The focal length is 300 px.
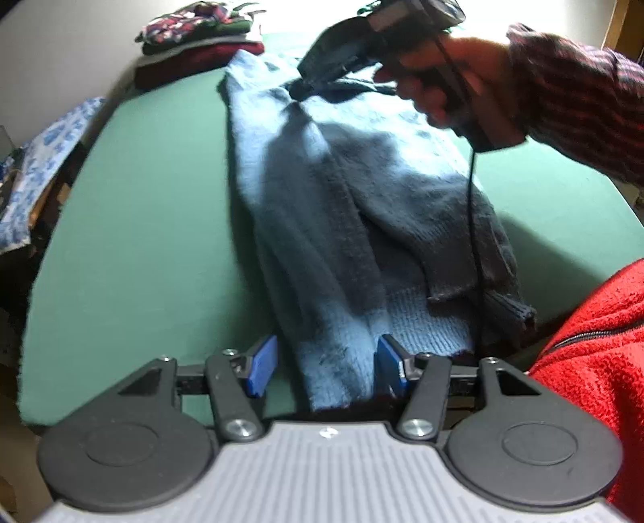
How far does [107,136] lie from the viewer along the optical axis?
356 mm

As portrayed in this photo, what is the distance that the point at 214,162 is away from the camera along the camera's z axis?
29.1 centimetres

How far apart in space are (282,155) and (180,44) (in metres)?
0.397

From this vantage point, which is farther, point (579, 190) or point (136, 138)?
point (136, 138)

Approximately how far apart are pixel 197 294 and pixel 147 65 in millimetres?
510

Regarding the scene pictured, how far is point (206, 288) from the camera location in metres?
0.215

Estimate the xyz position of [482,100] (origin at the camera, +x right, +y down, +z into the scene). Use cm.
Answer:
(10.9, -12.1, 17.2)

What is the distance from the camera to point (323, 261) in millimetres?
207

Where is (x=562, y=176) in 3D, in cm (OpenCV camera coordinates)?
(31.4, -12.5, 30.5)

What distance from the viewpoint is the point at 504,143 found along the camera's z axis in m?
0.181

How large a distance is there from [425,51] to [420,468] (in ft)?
0.755

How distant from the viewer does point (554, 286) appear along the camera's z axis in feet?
0.720

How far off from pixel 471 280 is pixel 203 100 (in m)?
0.440

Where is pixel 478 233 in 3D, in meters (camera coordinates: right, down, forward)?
(0.115, -0.027, 0.214)

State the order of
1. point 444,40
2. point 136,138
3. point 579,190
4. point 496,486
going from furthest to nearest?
point 136,138
point 579,190
point 444,40
point 496,486

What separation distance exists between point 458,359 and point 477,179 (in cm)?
19.2

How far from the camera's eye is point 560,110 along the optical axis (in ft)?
0.465

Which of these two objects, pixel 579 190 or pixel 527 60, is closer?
pixel 527 60

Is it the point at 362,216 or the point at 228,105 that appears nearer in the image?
the point at 362,216

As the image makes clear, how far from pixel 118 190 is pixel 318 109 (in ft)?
0.844

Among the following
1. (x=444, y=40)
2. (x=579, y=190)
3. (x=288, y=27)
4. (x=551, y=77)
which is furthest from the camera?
(x=288, y=27)

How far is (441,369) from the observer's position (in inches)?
3.61

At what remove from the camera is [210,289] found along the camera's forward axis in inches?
8.45
